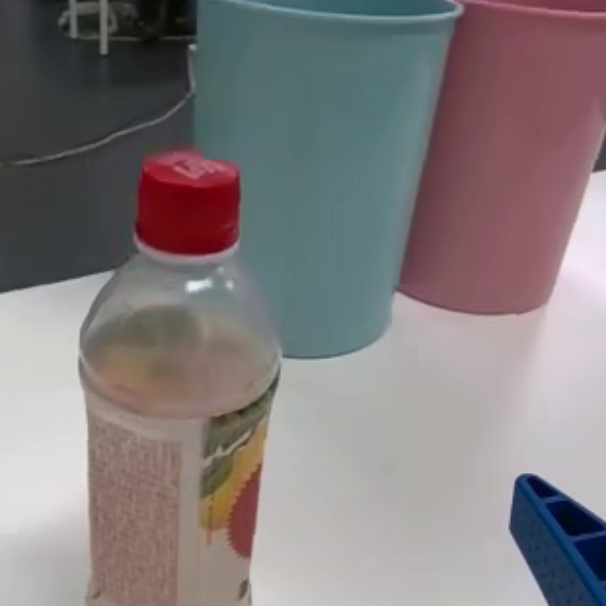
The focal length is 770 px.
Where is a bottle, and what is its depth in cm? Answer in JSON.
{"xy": [178, 373], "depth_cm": 22.9}
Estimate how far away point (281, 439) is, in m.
0.441
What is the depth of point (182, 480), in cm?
24.3
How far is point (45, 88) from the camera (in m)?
4.104
